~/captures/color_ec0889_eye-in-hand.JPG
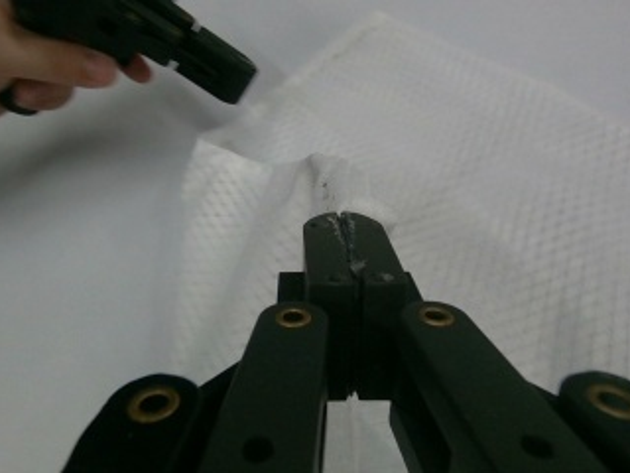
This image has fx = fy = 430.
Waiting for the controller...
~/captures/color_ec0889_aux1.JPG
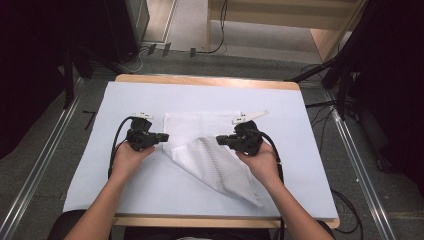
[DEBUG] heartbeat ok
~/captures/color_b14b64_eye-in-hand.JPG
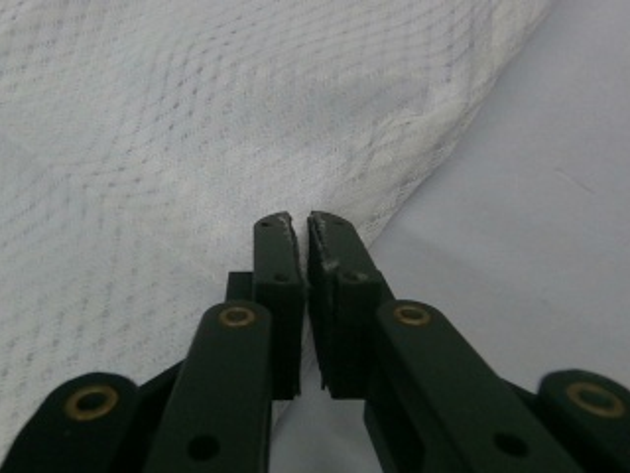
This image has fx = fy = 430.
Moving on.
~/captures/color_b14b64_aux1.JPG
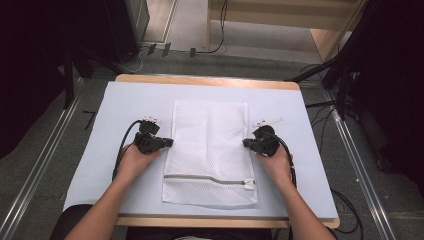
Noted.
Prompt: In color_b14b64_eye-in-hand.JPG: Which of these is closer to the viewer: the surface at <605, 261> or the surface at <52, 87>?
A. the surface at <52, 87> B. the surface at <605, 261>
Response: B. the surface at <605, 261>

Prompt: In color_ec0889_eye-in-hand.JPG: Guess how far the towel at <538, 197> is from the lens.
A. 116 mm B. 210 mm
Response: B. 210 mm

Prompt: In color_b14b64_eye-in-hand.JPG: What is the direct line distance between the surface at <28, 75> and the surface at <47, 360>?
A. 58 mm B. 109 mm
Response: B. 109 mm

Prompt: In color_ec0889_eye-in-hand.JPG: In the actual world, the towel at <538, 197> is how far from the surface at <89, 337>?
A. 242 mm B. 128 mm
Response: A. 242 mm

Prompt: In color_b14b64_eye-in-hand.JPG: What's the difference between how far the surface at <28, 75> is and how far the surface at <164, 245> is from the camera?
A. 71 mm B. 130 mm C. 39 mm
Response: C. 39 mm

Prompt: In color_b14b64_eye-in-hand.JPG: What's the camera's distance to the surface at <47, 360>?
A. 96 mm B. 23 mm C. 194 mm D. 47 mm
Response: A. 96 mm

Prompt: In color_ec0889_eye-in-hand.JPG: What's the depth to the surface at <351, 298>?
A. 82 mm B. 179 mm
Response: A. 82 mm

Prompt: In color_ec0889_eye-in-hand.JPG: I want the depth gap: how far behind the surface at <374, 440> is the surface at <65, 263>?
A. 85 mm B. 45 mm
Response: A. 85 mm

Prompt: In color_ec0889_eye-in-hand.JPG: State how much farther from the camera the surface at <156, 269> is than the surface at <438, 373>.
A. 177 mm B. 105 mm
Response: A. 177 mm

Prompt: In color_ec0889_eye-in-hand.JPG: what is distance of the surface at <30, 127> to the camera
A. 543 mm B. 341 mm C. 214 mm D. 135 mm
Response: B. 341 mm

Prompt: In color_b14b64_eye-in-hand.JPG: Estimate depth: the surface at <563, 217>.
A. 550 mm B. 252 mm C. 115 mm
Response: C. 115 mm

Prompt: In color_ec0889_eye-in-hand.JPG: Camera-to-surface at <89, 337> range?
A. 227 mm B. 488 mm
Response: A. 227 mm

